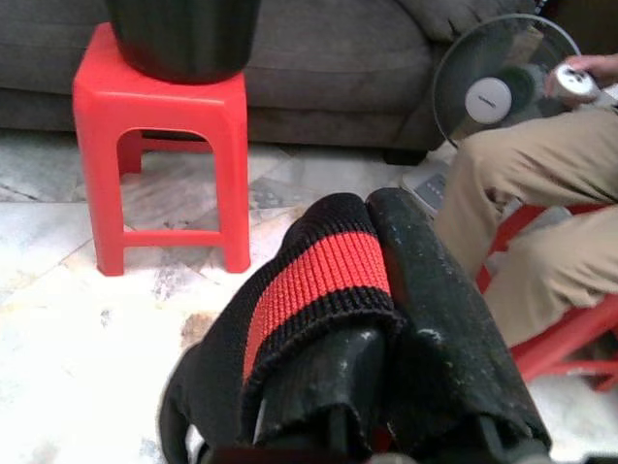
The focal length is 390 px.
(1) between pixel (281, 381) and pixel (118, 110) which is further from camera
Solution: Pixel (118, 110) sits farther back.
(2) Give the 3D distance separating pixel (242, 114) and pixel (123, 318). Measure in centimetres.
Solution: 49.7 centimeters or so.
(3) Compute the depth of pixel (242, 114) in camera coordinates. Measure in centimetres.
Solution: The camera is 64.2 centimeters from pixel (242, 114).
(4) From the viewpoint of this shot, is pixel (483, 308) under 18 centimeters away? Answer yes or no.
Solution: Yes
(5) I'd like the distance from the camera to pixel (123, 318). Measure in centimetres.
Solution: It's 81.8 centimeters away.
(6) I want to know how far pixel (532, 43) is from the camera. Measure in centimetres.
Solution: About 89.1 centimeters from the camera.
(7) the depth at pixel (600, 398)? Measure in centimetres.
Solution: I'd estimate 95.2 centimeters.
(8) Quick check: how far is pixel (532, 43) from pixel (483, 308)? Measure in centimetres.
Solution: Roughly 104.8 centimeters.
